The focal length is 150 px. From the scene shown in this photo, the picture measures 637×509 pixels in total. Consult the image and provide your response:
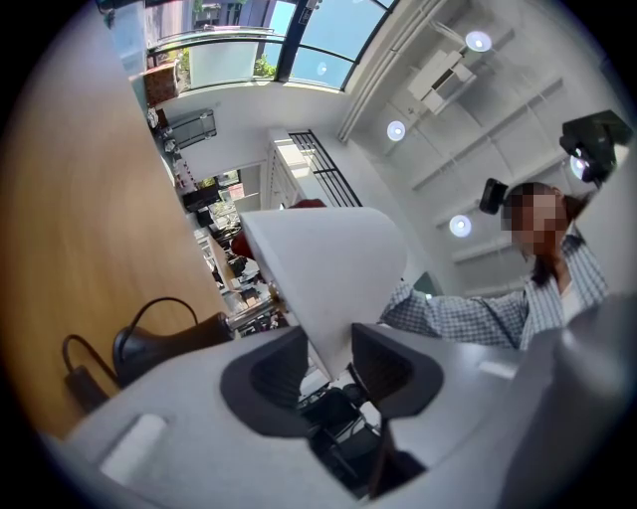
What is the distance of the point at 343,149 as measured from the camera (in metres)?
3.783

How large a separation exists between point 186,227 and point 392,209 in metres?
4.053

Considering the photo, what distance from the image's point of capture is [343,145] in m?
3.827

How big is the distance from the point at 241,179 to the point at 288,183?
1831 millimetres

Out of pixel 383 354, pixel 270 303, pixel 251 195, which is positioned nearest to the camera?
pixel 383 354

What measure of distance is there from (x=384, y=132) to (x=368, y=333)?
530.5 cm

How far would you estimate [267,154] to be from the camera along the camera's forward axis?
351.2 cm

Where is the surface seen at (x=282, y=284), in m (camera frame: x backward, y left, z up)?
(-0.089, 0.026, -0.020)

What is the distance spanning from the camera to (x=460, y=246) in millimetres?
3173

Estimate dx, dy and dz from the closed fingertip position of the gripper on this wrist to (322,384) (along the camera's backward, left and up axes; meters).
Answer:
(-1.726, 0.030, -1.935)

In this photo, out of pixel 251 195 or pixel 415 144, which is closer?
pixel 415 144

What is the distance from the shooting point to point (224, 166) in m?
3.056

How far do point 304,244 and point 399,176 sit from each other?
190.97 inches

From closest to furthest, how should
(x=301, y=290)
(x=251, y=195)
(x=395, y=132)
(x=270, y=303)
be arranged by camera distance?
1. (x=301, y=290)
2. (x=270, y=303)
3. (x=395, y=132)
4. (x=251, y=195)

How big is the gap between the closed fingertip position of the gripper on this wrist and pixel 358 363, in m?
0.035

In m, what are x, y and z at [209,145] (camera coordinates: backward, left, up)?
(-2.323, 2.454, 2.301)

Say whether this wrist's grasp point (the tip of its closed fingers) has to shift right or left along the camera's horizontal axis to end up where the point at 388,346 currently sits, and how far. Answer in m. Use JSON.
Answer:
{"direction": "right", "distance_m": 0.023}

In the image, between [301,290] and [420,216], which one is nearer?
[301,290]

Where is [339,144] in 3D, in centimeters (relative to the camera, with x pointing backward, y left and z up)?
(-378.5, -44.8, 315.2)

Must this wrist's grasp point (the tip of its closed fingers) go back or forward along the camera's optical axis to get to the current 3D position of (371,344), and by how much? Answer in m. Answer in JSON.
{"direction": "back", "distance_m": 0.036}

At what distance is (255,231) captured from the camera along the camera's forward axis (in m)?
0.098

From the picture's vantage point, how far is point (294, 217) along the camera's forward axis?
0.114m

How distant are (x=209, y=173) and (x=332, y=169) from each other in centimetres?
311.5

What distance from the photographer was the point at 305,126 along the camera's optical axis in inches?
128.13

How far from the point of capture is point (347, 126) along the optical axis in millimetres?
3545

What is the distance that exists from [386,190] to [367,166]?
2.844ft
